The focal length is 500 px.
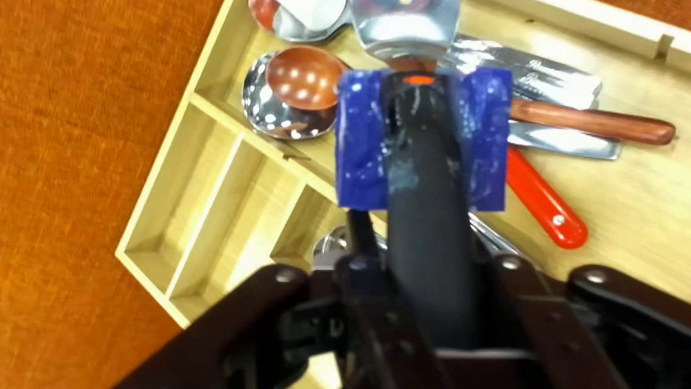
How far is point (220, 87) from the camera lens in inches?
14.47

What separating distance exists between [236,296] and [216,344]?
0.057ft

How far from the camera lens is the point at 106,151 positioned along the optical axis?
37.4cm

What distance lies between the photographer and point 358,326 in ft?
0.315

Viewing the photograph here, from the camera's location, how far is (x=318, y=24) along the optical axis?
0.319 m

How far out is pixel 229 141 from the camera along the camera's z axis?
0.372 m

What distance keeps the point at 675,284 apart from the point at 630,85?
10.1 centimetres

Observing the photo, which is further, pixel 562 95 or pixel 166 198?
pixel 166 198

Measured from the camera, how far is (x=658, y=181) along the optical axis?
0.843 ft

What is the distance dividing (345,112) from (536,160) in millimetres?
173

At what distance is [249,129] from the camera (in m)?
0.343

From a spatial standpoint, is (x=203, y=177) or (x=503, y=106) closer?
(x=503, y=106)

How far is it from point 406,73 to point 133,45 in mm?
271

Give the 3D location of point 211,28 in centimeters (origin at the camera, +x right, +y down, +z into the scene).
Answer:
(-10.2, -12.6, 37.0)

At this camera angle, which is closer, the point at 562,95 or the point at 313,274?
the point at 313,274

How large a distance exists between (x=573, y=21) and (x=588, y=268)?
17.4cm

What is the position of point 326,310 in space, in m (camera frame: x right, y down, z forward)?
(-0.005, 0.028, 0.119)

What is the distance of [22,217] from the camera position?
14.23 inches

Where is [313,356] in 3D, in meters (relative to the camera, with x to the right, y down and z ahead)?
(-0.008, 0.040, 0.123)

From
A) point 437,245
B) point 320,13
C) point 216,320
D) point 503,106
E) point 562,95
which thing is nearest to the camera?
point 216,320

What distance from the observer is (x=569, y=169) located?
0.906 feet

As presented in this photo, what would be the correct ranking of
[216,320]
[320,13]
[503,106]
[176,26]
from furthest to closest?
[176,26] > [320,13] > [503,106] > [216,320]

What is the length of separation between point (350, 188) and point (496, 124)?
1.85 inches
